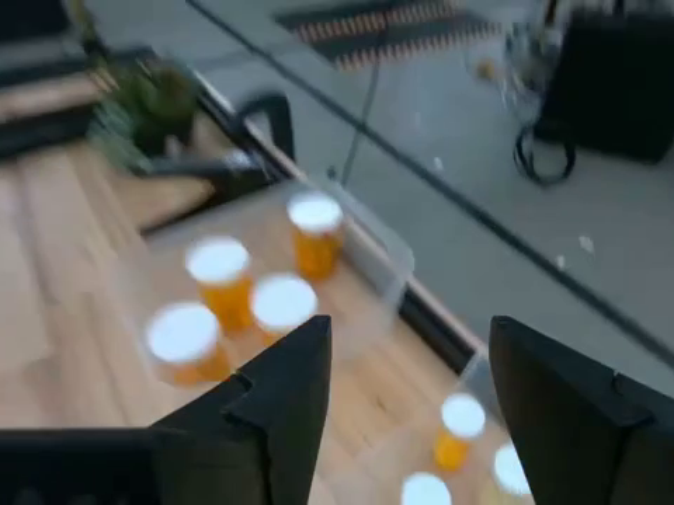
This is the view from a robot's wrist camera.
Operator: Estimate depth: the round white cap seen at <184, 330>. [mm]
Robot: 302 mm
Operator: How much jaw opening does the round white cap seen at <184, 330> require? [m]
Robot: 0.047 m
